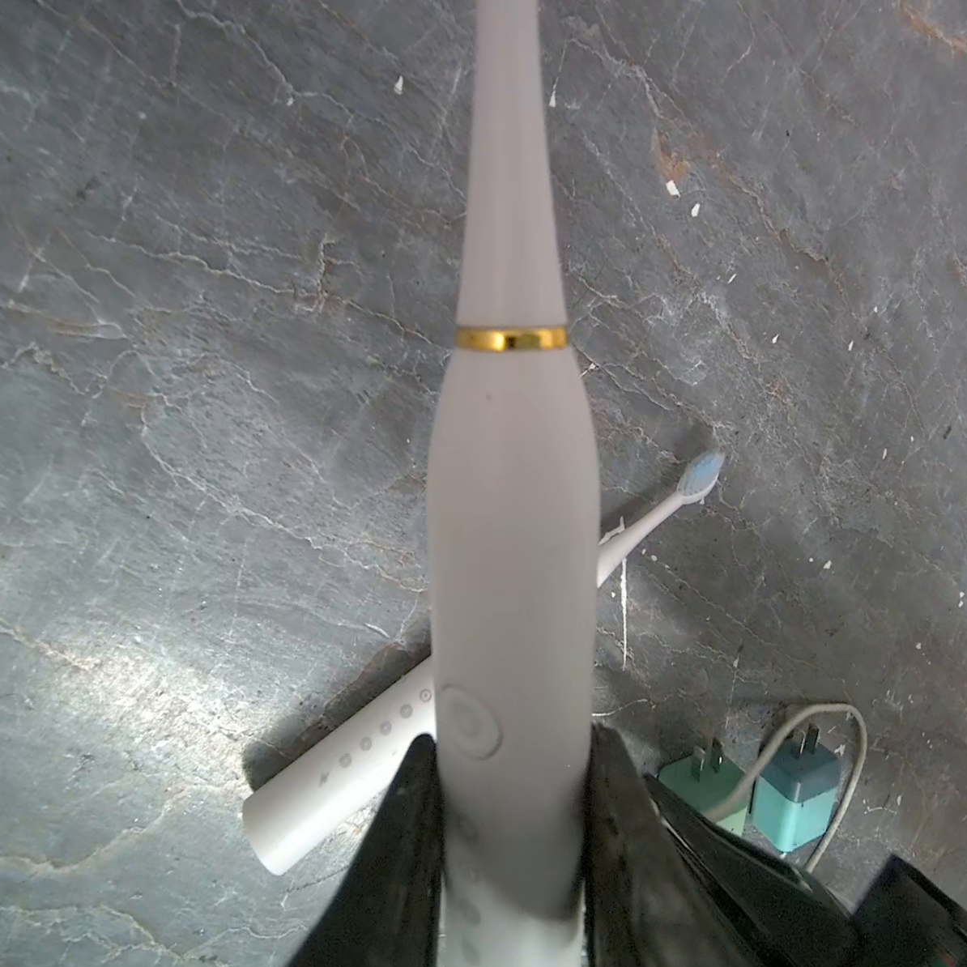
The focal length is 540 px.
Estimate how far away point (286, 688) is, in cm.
18.2
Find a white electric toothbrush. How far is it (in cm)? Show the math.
Pixel: (526, 717)
Edges: (427, 485), (598, 485)
Size in pixels = 598 - 427 = 171 px
Physical size ~ 2.2 cm
Distance = focal length * physical size / size in pixels = 540 * 2.2 / 171 = 6.9 cm
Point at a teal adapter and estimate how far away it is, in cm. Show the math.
Pixel: (796, 784)
Edges: (773, 758), (824, 832)
Size in pixels = sqrt((824 - 773)**2 + (832 - 758)**2) = 90 px
Physical size ~ 5.2 cm
Distance = focal length * physical size / size in pixels = 540 * 5.2 / 90 = 31.2 cm
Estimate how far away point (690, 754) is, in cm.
28.4
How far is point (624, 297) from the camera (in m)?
0.215
